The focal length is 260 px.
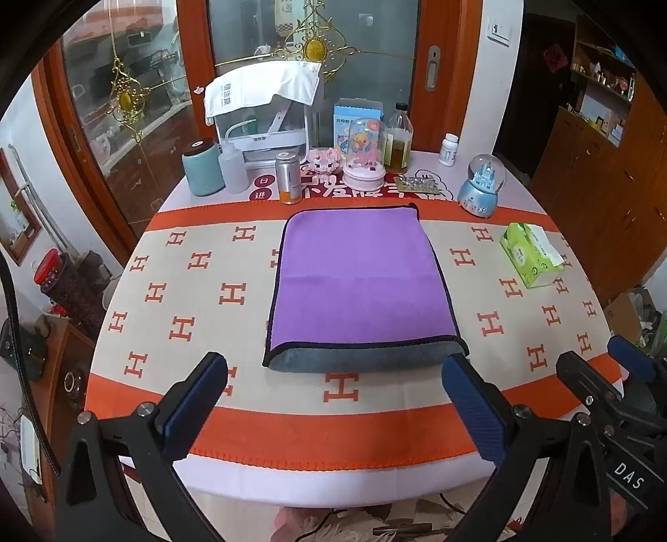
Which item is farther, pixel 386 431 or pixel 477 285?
pixel 477 285

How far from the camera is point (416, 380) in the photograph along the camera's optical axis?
0.330 metres

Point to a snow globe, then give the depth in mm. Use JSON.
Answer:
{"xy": [482, 188], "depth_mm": 495}

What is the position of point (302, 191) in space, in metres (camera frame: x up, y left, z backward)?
(0.220, 0.071, -0.591)

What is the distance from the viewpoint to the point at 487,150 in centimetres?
73.5

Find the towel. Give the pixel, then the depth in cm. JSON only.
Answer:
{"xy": [359, 288], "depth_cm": 41.7}

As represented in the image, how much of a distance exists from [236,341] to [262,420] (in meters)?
0.127

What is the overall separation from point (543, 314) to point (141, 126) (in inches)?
56.04

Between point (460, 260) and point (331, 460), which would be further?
point (460, 260)

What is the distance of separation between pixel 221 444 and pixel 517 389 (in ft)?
1.478

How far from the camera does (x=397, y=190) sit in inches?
23.52

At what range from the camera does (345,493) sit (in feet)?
0.790

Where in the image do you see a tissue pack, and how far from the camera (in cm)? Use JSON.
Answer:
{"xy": [532, 254], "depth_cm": 39.6}

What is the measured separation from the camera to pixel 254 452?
270mm

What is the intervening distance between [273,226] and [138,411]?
48.5 centimetres

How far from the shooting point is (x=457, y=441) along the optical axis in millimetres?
272

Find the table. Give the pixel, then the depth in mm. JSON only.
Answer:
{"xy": [521, 346], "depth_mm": 348}

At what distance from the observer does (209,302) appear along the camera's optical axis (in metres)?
0.406

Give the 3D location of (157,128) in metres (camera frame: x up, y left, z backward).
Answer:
(0.633, 0.713, -0.726)

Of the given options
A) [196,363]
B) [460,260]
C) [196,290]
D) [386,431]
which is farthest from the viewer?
[460,260]

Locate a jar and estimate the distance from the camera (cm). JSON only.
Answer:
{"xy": [203, 169], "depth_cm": 53.6}

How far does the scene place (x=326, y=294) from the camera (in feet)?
1.344
